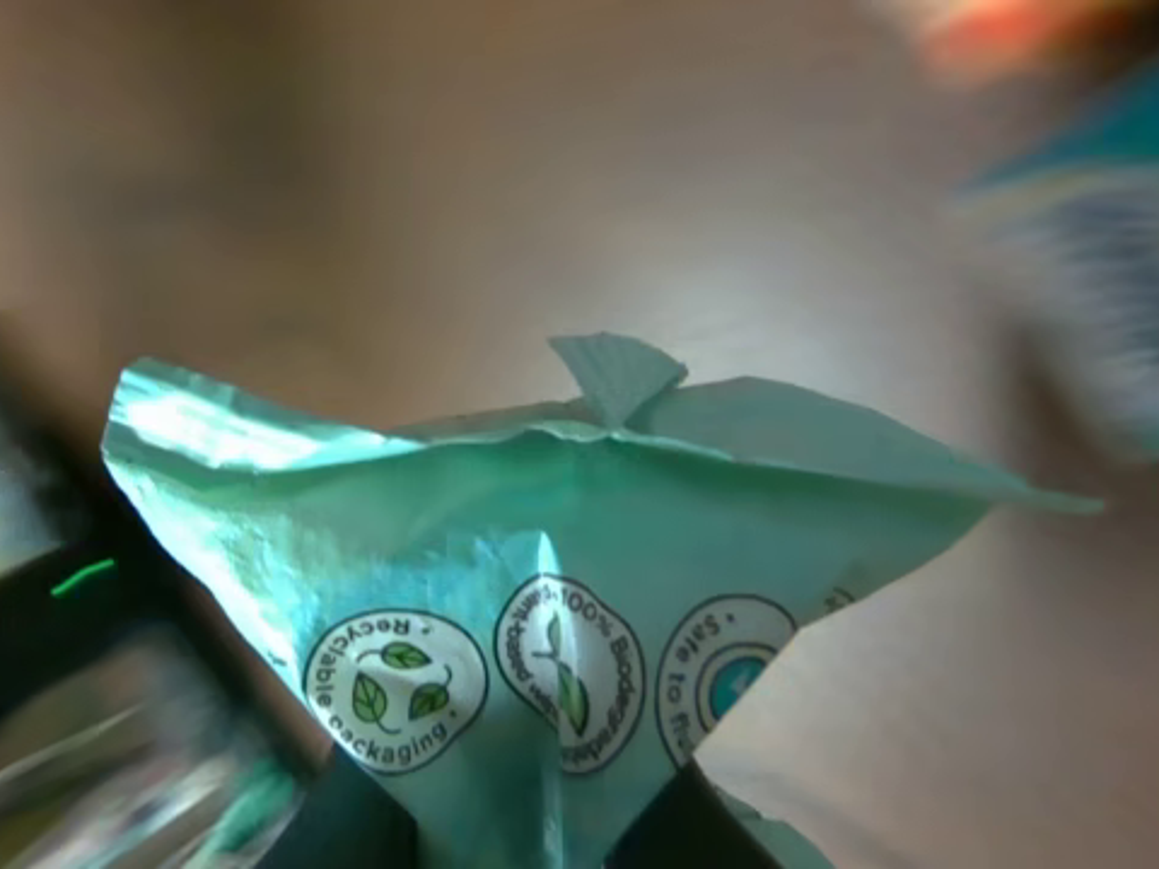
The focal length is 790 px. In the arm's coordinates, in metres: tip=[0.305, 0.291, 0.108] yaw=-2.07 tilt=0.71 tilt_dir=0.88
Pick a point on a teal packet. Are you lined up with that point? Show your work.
Teal packet: pixel (520, 580)
Spot straight below the gripper: (806, 468)
Gap right in the picture ~ 0.016 m (measured in the arm's xy plane; from this camera angle, the point appears left of the landing spot)
Gap up in the picture ~ 0.029 m (measured in the arm's xy plane; from this camera angle, the point appears below the landing spot)
Picture right, in the arm's axes = (cos(yaw), sin(yaw)) = (cos(-2.07), sin(-2.07)) = (-0.479, -0.878)
Picture up, in the arm's axes = (-sin(yaw), cos(yaw)) = (0.878, -0.479)
Move = gap right * picture right + gap up * picture up = 0.016 * (-0.479, -0.878) + 0.029 * (0.878, -0.479) = (0.018, -0.028) m
New position = tip + move = (0.305, 0.291) + (0.018, -0.028) = (0.323, 0.263) m
Length of the move = sqrt(0.018**2 + (-0.028)**2) = 0.033 m
Lined up (within 0.02 m)? 0.033 >= 0.02, so no
